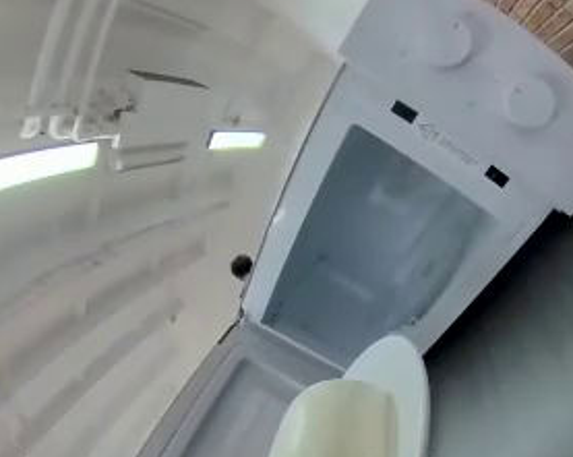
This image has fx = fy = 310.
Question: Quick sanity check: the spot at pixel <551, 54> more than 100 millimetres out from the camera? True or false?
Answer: True.

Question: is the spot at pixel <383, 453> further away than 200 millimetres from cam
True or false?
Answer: False.

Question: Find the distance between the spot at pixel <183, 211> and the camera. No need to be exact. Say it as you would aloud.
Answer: Four thousand eight hundred thirty-seven millimetres.

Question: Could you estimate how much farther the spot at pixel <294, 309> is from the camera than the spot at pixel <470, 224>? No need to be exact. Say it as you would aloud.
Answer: One hundred sixty millimetres.

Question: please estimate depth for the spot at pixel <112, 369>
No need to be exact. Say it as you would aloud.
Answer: Four thousand four hundred thirty-four millimetres.

